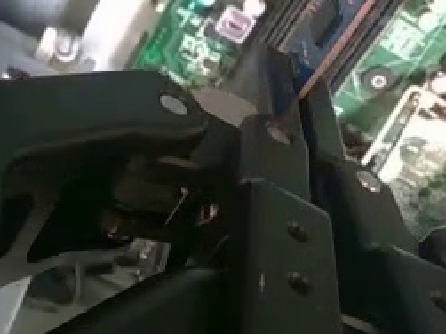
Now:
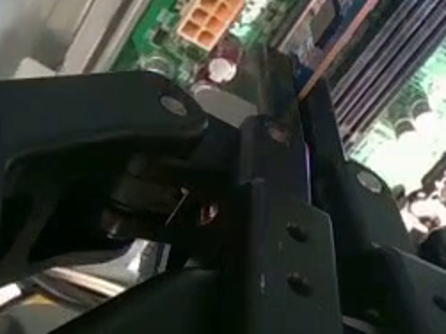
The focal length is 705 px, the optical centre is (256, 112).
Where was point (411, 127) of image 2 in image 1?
[429, 10]
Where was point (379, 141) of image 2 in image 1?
[403, 26]
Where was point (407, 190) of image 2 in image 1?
[427, 72]
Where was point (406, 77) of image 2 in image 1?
out of view
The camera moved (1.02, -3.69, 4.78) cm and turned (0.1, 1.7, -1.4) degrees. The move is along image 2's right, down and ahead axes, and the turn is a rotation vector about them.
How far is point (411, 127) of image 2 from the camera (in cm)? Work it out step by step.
Same point in image 1: (429, 10)
Lens distortion: small
With the camera's turn undone = (429, 10) rotated by (-0.1, -1.7, 1.4) degrees = (409, 16)
Shift in y = 16 - 127 = -111 px
Pixels from centre = 16 - 112 = -96 px
Depth = (focal length * move down - pixels from centre * move ahead) / shift = (705 * (-3.69) - (-96) * 4.78) / (-111) = (-2601.45 - (-458.88)) / (-111) = -2142.57 / (-111) = 19.3 cm
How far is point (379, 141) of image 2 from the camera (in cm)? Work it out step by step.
Same point in image 1: (403, 26)
Lens distortion: small
With the camera's turn undone = (403, 26) rotated by (-0.1, -1.7, 1.4) degrees = (383, 31)
Shift in y = 31 - 141 = -110 px
Pixels from centre = 31 - 112 = -81 px
Depth = (focal length * move down - pixels from centre * move ahead) / shift = (705 * (-3.69) - (-81) * 4.78) / (-110) = (-2601.45 - (-387.18)) / (-110) = -2214.27 / (-110) = 20.1 cm
